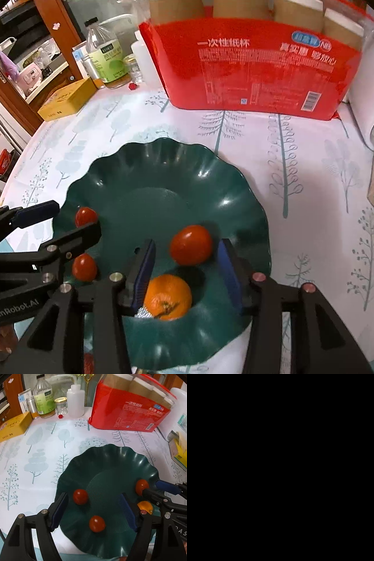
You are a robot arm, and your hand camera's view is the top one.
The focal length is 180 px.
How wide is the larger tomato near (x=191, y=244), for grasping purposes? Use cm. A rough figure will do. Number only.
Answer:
4
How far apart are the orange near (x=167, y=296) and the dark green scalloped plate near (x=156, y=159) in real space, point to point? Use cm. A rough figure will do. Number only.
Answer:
14
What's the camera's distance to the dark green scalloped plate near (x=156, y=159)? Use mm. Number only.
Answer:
194
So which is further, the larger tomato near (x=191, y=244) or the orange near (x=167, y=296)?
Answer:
larger tomato
